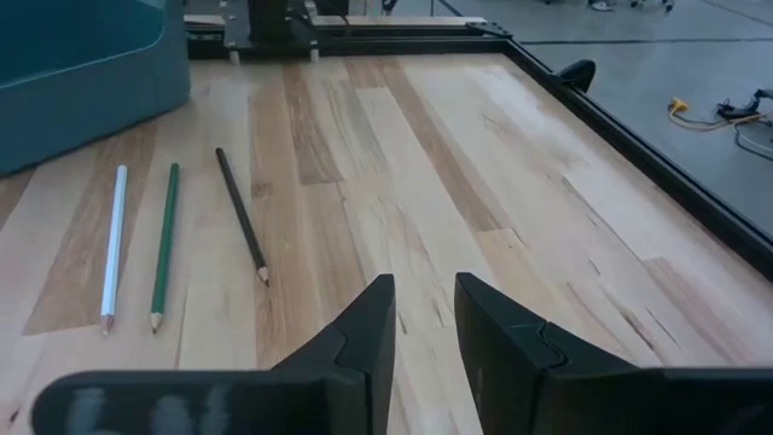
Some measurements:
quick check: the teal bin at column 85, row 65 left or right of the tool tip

left

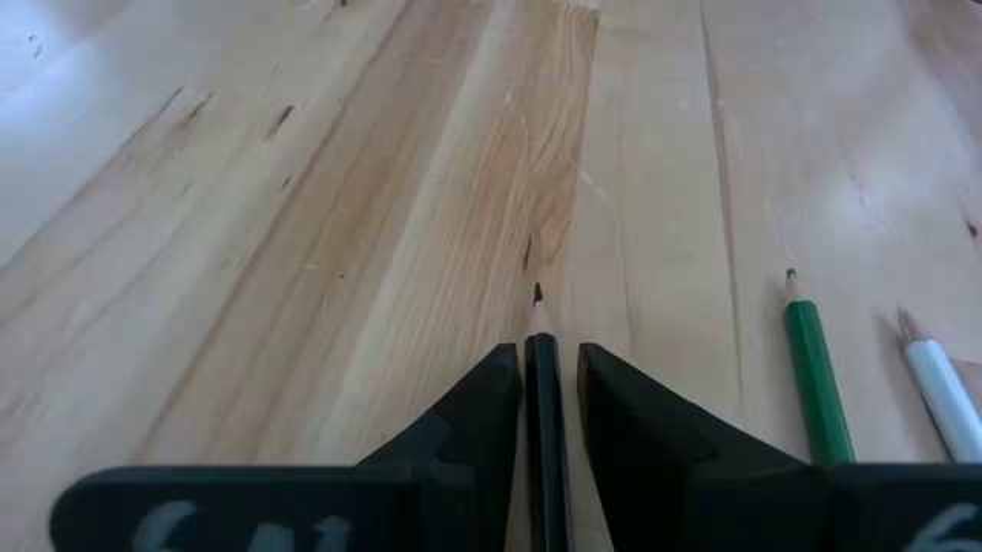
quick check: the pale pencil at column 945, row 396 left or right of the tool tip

right

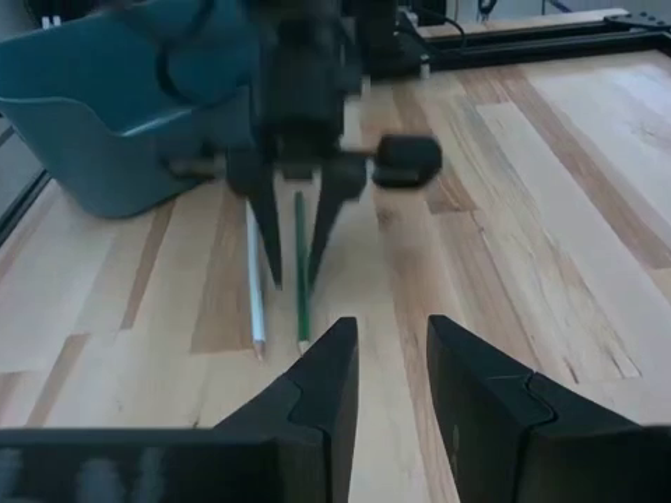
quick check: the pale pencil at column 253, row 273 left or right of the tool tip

left

